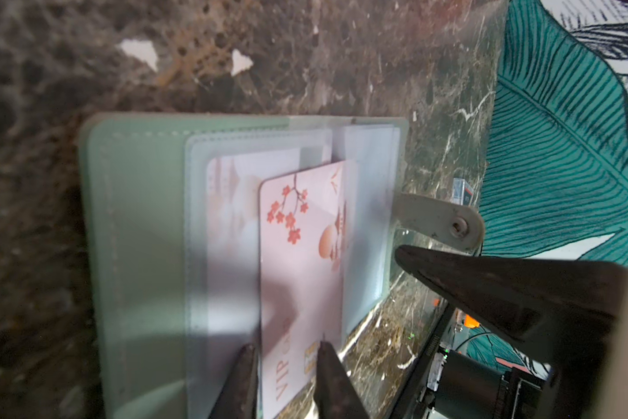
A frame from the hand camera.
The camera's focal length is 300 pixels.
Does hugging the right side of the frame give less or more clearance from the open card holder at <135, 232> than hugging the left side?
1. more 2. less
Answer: 1
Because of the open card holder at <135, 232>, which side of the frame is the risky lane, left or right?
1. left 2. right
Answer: 1
